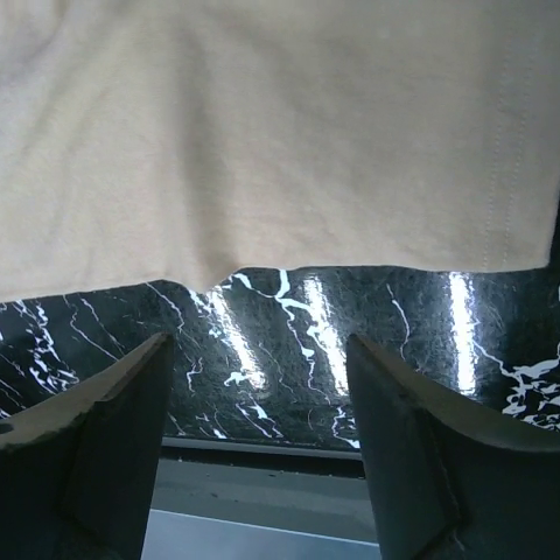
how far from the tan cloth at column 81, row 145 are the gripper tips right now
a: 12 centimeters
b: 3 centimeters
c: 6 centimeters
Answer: a
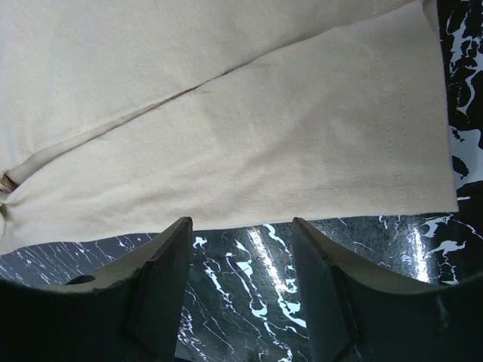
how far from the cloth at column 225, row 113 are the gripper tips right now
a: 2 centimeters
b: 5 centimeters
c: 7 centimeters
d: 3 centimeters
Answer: c
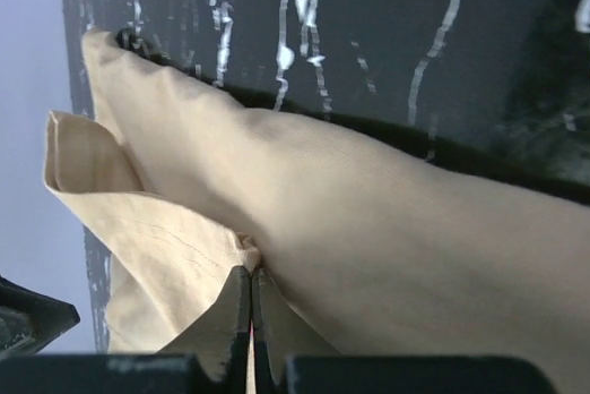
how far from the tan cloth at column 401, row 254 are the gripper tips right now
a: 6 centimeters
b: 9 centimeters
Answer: a
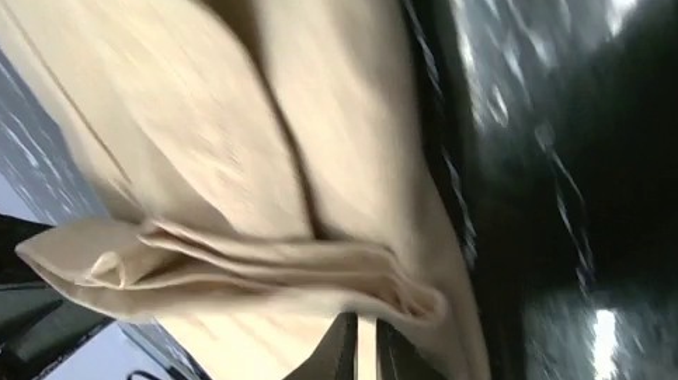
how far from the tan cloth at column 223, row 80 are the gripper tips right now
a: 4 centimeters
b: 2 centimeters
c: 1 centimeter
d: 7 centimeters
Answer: d
